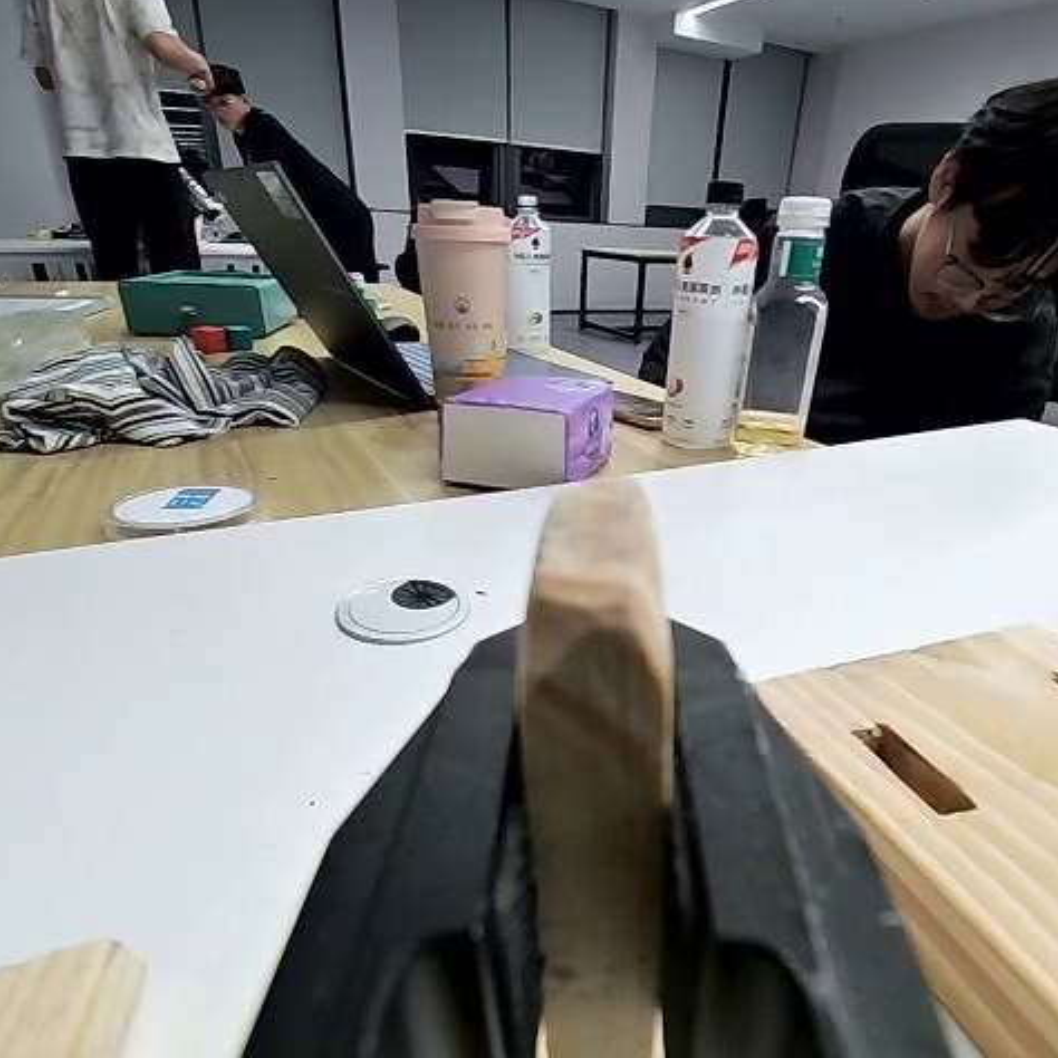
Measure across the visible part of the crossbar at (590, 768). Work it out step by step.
Physical size ≈ 1.4 cm
Edge pixels: (523, 768), (672, 768)
Size in the image = 672 − 523 = 149 px
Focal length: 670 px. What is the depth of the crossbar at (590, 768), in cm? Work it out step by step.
Depth = focal length × physical size / size in the image = 670 × 1.4 / 149 = 6.3 cm
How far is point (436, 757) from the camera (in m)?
0.064
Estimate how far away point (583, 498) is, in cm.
7.8
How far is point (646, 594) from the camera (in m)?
0.060
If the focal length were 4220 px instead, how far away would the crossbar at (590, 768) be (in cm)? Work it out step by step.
Depth = focal length × physical size / size in the image = 4220 × 1.4 / 149 = 39.7 cm
